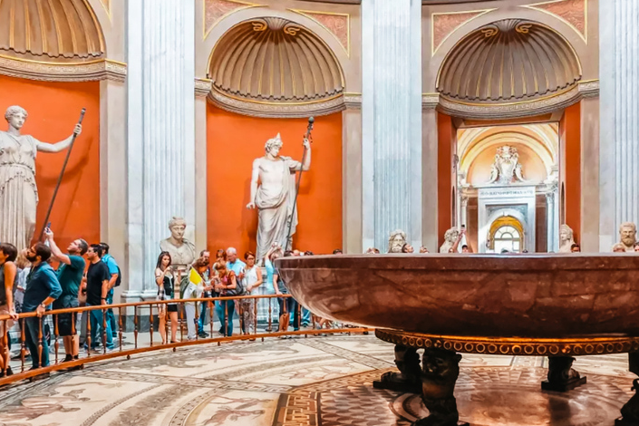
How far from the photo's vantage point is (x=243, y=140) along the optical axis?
39.6 ft

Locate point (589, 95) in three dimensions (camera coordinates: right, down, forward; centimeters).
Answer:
(478, -208, 1090)

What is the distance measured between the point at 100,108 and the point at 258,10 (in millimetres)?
3412

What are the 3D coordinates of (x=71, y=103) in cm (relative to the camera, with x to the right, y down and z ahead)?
(-396, -174, 996)

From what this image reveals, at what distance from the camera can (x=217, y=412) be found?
4009mm

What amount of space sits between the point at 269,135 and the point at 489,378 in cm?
827

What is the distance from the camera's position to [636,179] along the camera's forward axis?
392 inches

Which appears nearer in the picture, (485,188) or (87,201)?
(87,201)

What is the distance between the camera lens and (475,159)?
24.6 meters

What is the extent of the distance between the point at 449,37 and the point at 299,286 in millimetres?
9583

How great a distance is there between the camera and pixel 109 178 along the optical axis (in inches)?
381

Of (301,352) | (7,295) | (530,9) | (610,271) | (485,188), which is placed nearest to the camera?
(610,271)

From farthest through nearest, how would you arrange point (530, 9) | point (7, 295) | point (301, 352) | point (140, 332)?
point (530, 9)
point (140, 332)
point (301, 352)
point (7, 295)

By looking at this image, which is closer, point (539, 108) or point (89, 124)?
point (89, 124)

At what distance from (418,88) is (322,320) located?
524 cm

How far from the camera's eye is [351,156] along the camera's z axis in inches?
463

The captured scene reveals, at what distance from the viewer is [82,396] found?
4558mm

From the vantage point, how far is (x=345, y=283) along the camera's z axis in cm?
294

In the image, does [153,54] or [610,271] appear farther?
[153,54]

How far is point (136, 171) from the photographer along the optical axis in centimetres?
972

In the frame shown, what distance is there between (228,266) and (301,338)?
1.93 m

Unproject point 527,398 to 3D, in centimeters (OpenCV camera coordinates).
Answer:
(141, 126, 417)

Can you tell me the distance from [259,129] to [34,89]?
13.6ft
